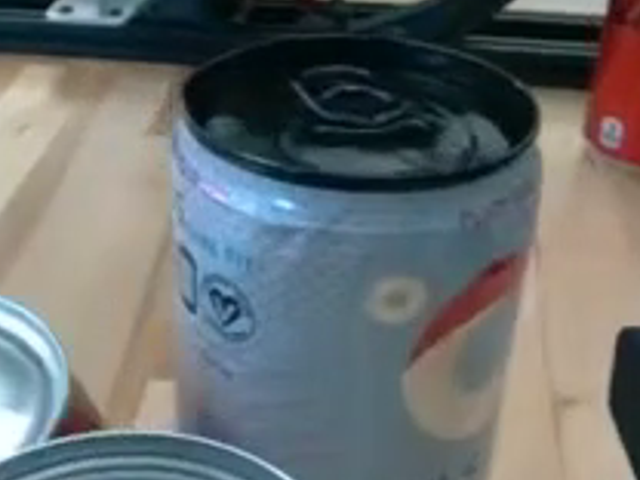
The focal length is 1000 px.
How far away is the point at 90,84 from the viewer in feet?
1.776

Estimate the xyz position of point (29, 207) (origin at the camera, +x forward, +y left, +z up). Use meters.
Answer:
(0.425, 0.128, 0.014)

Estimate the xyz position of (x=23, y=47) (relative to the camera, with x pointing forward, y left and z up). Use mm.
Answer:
(573, 177, 114)

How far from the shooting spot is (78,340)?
13.74 inches

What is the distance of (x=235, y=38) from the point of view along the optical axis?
564 mm

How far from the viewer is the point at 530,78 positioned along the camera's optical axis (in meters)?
0.568

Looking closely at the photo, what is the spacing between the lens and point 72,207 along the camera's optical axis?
42.8cm

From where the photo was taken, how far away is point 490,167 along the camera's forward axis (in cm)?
13.7

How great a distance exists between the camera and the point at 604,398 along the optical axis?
343 millimetres

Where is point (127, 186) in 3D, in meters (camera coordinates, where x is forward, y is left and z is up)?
(0.447, 0.088, 0.025)

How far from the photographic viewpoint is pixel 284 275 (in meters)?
0.137

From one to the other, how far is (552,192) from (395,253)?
0.344 meters

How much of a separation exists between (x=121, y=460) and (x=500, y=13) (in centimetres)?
52.2

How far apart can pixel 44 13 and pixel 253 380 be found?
48.1 cm

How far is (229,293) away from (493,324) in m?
0.039

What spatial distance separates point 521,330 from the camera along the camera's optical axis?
37.2 cm
